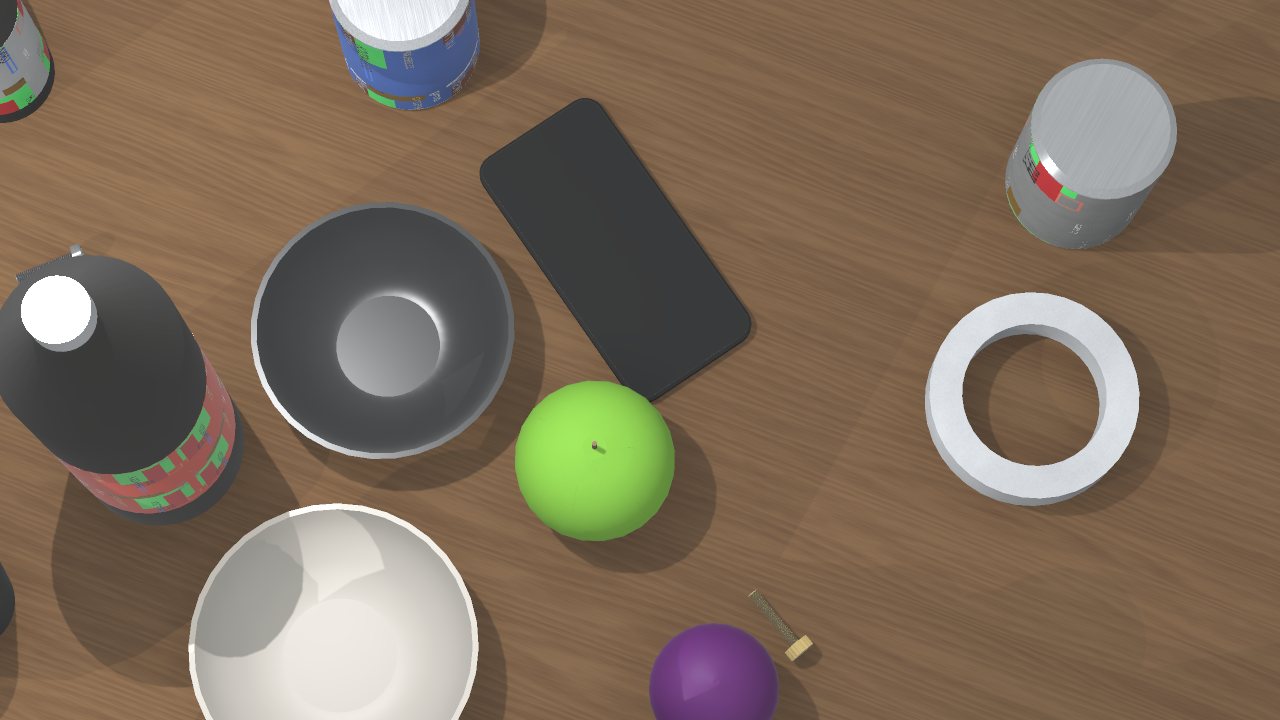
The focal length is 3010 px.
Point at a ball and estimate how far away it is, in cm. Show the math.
Location: (714, 676)
Endpoints: (651, 671), (776, 671)
Apparent span = 776 - 651 = 125 px
Actual span ~ 6.3 cm
Depth = focal length * actual span / apparent span = 3010 * 6.3 / 125 = 151.7 cm
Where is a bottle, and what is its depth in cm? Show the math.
Location: (119, 389)
Endpoints: (54, 454), (187, 326)
Apparent span = sqrt((187 - 54)**2 + (454 - 326)**2) = 185 px
Actual span ~ 8.9 cm
Depth = focal length * actual span / apparent span = 3010 * 8.9 / 185 = 144.8 cm
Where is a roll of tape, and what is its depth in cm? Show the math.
Location: (1060, 328)
Endpoints: (956, 474), (1106, 323)
Apparent span = sqrt((1106 - 956)**2 + (474 - 323)**2) = 213 px
Actual span ~ 11.4 cm
Depth = focal length * actual span / apparent span = 3010 * 11.4 / 213 = 161.1 cm
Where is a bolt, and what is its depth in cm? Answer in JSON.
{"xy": [784, 630], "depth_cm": 156.5}
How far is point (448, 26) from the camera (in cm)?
153.0
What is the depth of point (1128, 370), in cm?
158.2
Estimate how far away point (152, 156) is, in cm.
162.6
